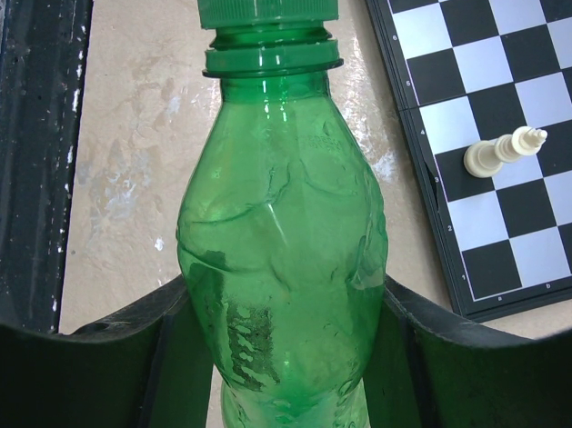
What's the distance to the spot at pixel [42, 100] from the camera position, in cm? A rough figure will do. I'd say 28 centimetres.
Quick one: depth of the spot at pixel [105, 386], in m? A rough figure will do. The spot at pixel [105, 386] sits about 0.06 metres away.
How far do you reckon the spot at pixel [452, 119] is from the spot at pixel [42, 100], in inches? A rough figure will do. Straight line: 12 inches.
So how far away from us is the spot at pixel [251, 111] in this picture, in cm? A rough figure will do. Close to 8 centimetres.
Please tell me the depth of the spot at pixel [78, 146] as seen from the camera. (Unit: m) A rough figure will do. Somewhere near 0.28 metres.
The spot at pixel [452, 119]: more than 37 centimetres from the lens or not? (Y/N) N.
